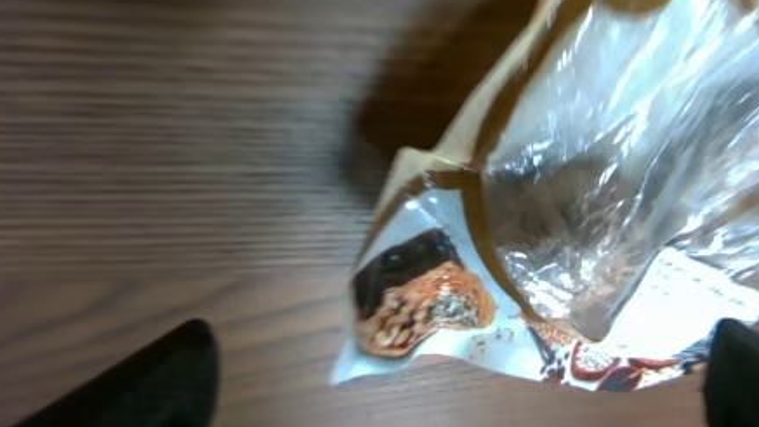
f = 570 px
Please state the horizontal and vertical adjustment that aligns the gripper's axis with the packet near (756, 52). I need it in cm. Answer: Right: 7.0 cm, up: 3.6 cm.
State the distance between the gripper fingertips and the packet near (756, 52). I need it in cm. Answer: Roughly 9.6 cm.
